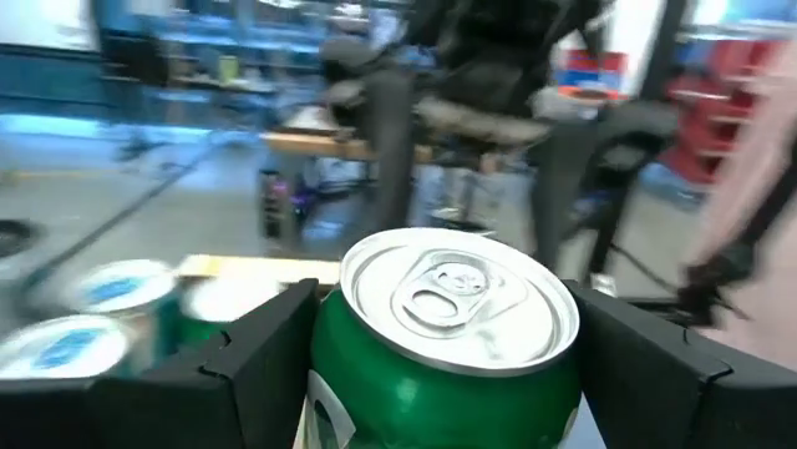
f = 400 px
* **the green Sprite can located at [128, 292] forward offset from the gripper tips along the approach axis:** 0.090 meters
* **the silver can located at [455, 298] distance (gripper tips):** 0.011 meters
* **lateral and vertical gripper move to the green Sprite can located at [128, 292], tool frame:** 0.155 meters to the left / 0.049 meters down
